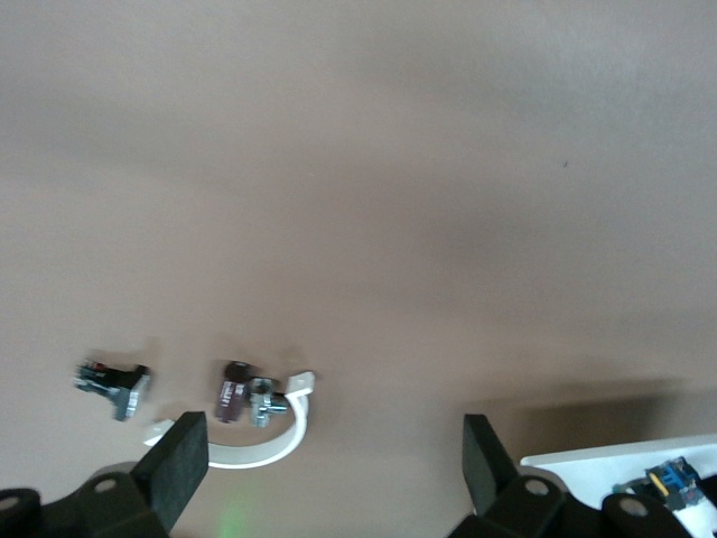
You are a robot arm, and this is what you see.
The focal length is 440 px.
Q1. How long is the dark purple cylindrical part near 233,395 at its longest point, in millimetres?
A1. 64

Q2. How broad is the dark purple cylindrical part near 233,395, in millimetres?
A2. 29

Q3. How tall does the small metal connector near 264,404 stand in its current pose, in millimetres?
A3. 19

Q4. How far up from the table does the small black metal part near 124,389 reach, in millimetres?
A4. 30

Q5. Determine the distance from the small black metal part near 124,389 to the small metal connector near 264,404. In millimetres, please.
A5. 135

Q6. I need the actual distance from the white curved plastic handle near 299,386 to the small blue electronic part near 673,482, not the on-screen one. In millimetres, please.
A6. 381

